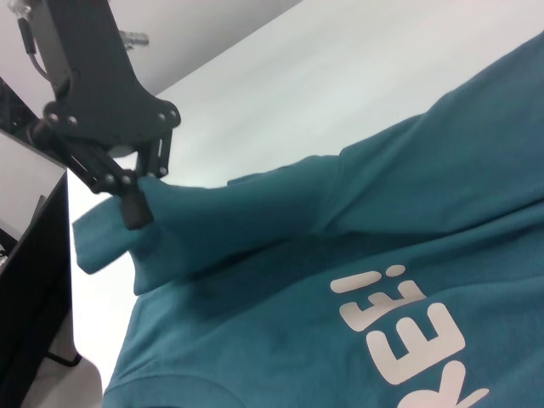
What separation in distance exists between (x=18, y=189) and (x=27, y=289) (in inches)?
41.84

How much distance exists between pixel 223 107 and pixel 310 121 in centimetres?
14.9

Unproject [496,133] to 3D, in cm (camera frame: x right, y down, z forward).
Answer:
(15.1, -5.0, 35.8)

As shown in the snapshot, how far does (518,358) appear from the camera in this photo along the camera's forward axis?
27.2cm

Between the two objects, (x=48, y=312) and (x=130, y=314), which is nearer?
(x=130, y=314)

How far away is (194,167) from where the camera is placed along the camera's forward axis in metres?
0.569

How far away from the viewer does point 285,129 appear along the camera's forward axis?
539 mm

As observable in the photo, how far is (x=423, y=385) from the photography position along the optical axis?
0.284 metres

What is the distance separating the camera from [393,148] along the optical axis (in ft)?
1.206

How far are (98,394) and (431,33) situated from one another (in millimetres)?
601

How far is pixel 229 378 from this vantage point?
340mm

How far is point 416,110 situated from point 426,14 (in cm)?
16.6

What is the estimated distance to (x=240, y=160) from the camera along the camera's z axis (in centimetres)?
53.7

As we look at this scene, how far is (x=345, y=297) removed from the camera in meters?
0.332

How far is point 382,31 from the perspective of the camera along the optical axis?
584mm

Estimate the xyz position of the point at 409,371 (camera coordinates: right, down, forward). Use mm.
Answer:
(75, 93, 293)

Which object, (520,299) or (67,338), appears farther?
(67,338)

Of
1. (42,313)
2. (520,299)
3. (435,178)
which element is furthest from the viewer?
(42,313)

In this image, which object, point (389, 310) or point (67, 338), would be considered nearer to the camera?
point (389, 310)

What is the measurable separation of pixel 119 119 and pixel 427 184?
20.8 cm

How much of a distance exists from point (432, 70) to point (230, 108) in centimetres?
24.2

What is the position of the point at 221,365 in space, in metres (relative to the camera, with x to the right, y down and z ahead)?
(-0.037, 0.107, 0.349)

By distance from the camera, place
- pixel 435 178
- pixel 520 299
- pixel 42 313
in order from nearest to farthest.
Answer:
pixel 520 299
pixel 435 178
pixel 42 313
